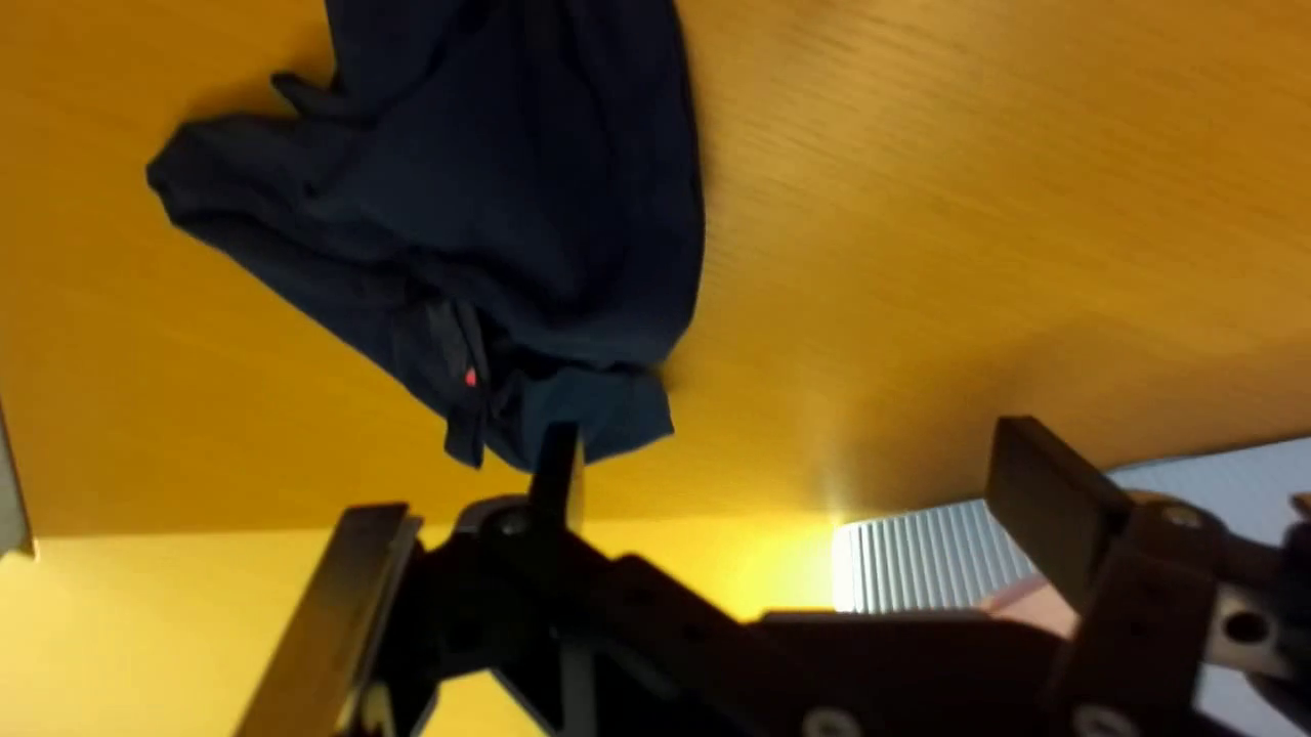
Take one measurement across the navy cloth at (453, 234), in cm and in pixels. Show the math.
Real span ≈ 25.2 cm
Edge pixels: (193, 234), (703, 234)
Apparent span = 703 − 193 = 510 px
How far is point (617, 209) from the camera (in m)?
0.33
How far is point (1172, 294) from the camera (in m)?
0.35
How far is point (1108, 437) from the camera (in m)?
0.40
